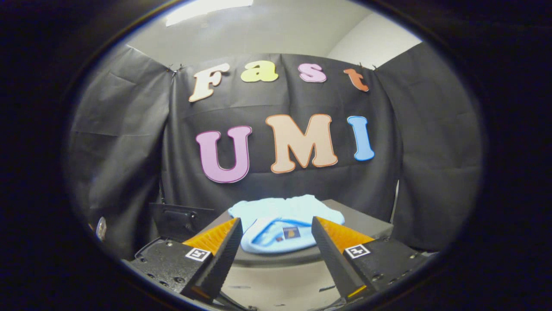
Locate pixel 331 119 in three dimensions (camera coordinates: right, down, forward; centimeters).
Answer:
(27.1, -24.2, 66.2)

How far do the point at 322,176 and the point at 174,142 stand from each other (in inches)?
32.47

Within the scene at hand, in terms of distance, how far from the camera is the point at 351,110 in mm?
679

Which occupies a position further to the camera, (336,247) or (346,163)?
(346,163)

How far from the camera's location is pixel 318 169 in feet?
2.11

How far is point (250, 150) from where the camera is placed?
0.64 m

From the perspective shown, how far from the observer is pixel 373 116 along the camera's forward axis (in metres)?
0.69

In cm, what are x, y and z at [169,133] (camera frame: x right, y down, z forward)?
(-64.7, -18.8, 63.4)

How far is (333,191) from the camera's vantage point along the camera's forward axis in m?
0.64

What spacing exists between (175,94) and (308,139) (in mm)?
911

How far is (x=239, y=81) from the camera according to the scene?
66.2cm

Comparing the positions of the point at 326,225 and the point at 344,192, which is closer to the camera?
the point at 326,225

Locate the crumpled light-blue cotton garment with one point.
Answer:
(282, 222)

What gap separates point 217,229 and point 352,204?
28.23 inches

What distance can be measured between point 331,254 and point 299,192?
0.57m

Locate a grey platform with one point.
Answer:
(366, 222)

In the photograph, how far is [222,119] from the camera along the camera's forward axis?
644mm

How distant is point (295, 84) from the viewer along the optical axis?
664 mm
